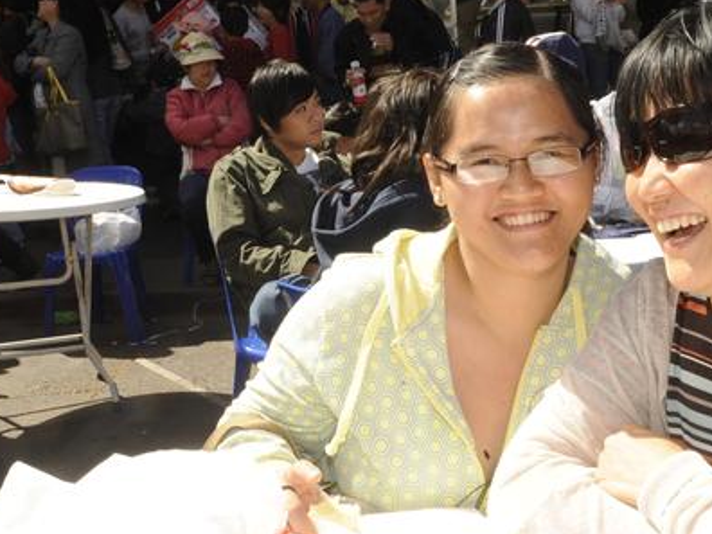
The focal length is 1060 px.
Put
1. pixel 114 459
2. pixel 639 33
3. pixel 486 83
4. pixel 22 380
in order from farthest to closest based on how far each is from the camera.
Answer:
pixel 639 33 → pixel 22 380 → pixel 486 83 → pixel 114 459

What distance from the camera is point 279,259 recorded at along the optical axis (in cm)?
401

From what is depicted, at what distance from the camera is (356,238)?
3.36 meters

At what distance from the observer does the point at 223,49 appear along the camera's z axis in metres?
8.19

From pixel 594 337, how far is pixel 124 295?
469cm

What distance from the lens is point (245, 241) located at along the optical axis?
4.13m

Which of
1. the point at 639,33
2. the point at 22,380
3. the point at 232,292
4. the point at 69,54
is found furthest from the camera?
the point at 639,33

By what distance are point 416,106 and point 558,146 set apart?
1582 millimetres

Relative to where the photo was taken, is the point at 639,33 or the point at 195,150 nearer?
the point at 195,150

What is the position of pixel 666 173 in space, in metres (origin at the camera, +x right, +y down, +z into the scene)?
(0.41, -0.12, 1.38)

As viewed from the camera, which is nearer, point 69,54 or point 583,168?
point 583,168

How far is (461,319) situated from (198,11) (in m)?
7.43

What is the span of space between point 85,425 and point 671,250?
13.0 ft

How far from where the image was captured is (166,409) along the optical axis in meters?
5.02

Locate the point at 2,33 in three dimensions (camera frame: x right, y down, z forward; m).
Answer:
(-2.86, -1.90, 8.81)

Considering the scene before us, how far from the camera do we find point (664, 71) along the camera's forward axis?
138cm

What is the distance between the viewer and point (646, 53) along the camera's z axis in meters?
1.41

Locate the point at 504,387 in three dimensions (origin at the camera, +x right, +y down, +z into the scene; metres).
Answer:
(0.27, 0.22, 1.91)

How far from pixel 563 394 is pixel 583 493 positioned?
20 cm

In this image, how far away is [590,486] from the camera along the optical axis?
56.1 inches

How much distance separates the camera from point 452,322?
1.91 m

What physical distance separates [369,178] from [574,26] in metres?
7.66
